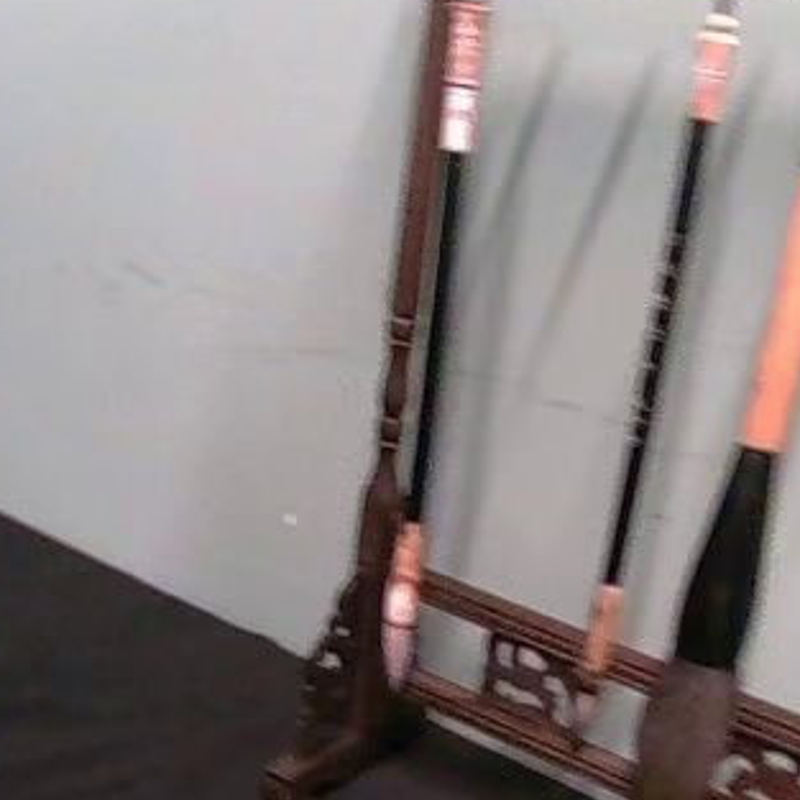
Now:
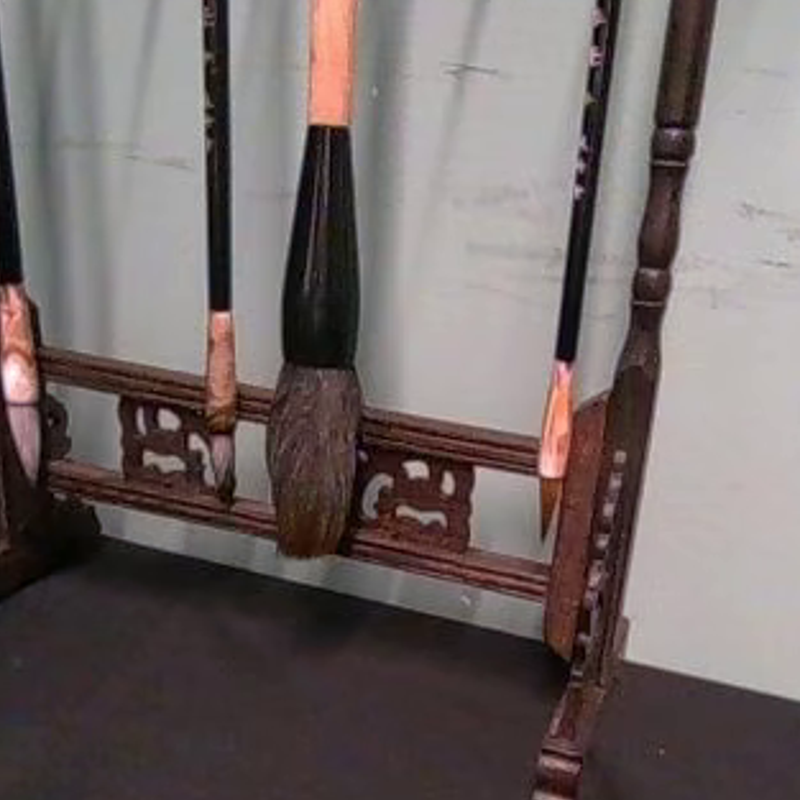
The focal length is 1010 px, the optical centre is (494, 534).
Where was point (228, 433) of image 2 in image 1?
[594, 692]
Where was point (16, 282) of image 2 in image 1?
[417, 519]
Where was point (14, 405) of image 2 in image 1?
[394, 625]
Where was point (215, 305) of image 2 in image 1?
[607, 578]
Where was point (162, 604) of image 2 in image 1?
out of view
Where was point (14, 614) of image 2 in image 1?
out of view
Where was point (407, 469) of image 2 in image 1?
[769, 758]
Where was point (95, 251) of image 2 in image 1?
[471, 469]
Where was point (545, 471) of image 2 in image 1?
out of view
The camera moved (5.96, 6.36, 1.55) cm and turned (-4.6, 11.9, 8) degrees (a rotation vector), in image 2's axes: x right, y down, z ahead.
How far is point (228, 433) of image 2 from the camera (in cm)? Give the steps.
Same point in image 1: (594, 692)
Lens distortion: small
With the camera's turn undone = (594, 692) rotated by (4.6, -11.9, -8) degrees = (399, 609)
Disparity in y = 609 - 433 = 176 px
Pixels from centre = 609 - 534 = 75 px
Depth = (focal length × move down - pixels from centre × move ahead) / disparity = (1010 × 6.36 - 75 × 1.55) / 176 = (6423.6 - 116.25) / 176 = 6307.35 / 176 = 35.8 cm
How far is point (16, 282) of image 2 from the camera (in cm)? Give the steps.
Same point in image 1: (417, 519)
Lens distortion: small
With the camera's turn undone = (417, 519) rotated by (4.6, -11.9, -8) degrees = (192, 462)
Disparity in y = 462 - 282 = 180 px
Pixels from centre = 462 - 534 = -72 px
Depth = (focal length × move down - pixels from centre × move ahead) / disparity = (1010 × 6.36 - (-72) × 1.55) / 180 = (6423.6 - (-111.6)) / 180 = 6535.2 / 180 = 36.3 cm
